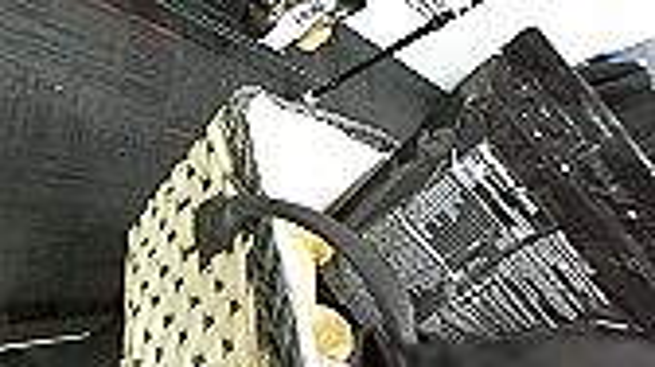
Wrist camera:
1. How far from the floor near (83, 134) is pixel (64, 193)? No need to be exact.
That's roughly 0.06 m.
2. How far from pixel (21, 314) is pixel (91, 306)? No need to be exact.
That's roughly 0.05 m.
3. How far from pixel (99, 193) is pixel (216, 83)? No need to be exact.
That's roughly 0.19 m.
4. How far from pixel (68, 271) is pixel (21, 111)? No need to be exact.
That's roughly 0.15 m.
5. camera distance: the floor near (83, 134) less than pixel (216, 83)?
Yes.
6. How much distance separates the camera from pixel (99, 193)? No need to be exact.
Around 0.33 m.
